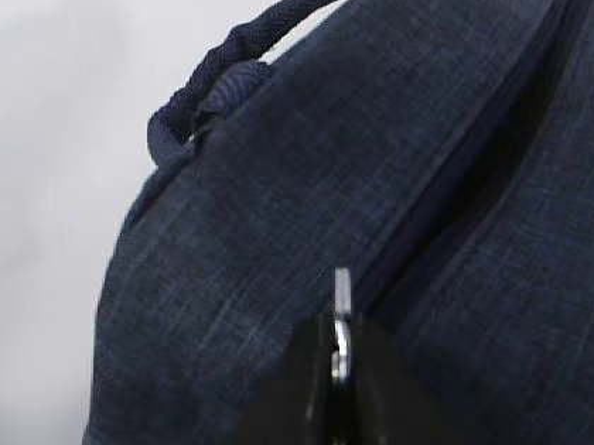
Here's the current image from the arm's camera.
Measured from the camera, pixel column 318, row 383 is 0.093 m away.
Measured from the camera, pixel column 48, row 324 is 0.357 m away.
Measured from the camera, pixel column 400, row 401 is 0.088 m away.
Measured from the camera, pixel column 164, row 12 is 0.479 m away.
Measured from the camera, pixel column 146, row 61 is 0.455 m away.
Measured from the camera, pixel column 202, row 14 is 0.479 m away.
